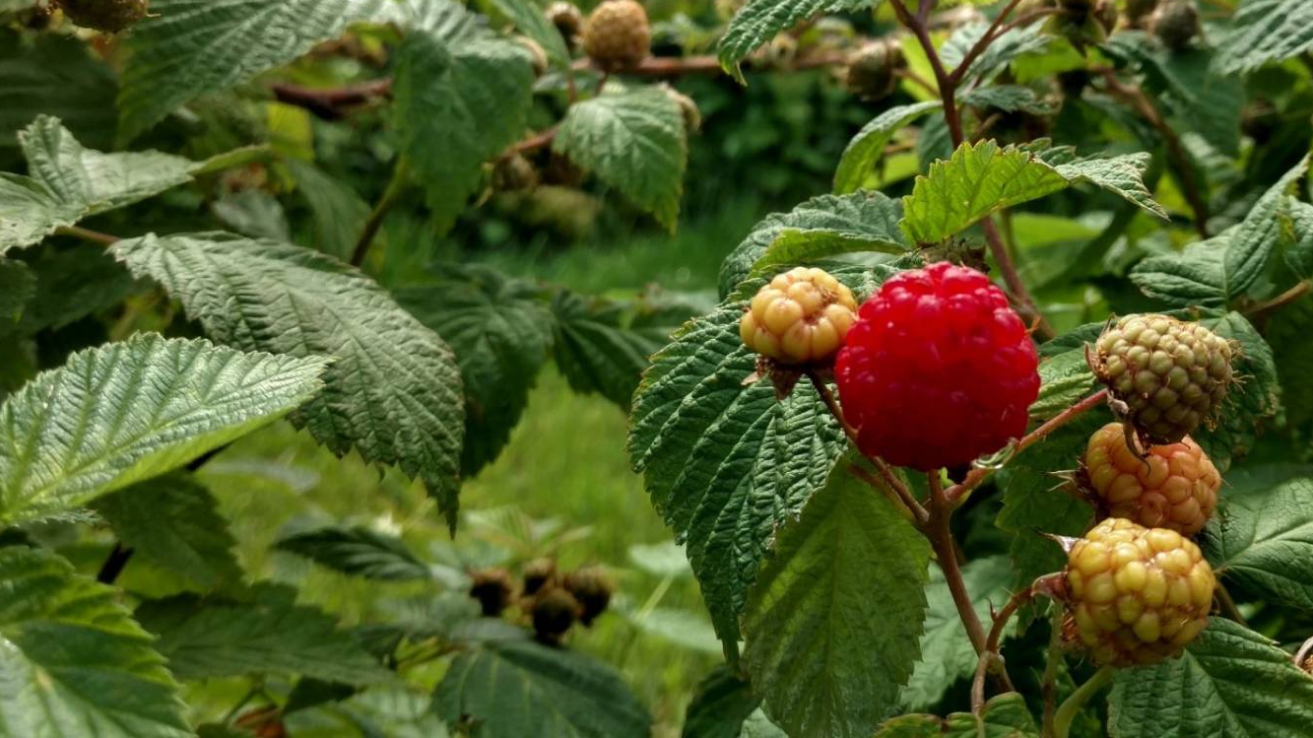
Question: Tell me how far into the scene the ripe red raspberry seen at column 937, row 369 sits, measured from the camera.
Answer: 18.5 cm

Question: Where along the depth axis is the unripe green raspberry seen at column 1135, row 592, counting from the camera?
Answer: 17.7 cm

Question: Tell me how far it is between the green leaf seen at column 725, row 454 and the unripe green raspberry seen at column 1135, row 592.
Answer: 5.5 cm

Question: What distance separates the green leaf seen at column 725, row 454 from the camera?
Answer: 20.9 cm

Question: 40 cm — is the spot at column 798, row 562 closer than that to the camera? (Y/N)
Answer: Y

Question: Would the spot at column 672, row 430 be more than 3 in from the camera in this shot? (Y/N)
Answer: Y

